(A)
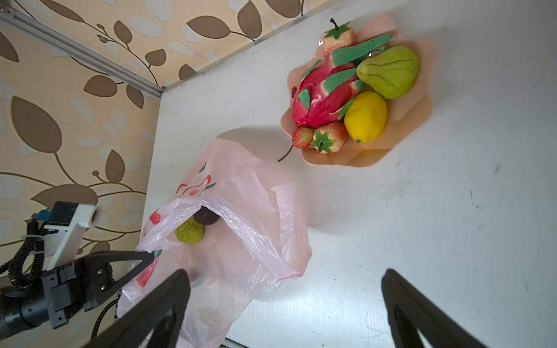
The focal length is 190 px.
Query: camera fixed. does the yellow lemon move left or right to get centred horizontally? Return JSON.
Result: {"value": "left"}
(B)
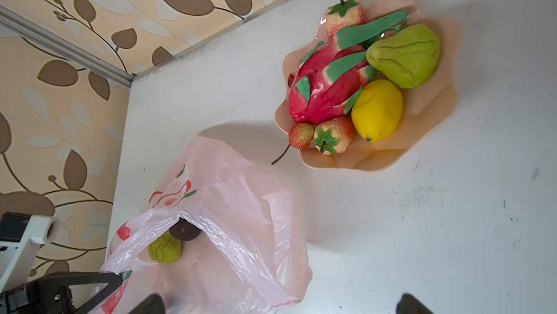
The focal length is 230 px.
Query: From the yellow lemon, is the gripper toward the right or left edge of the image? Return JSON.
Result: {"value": "left"}
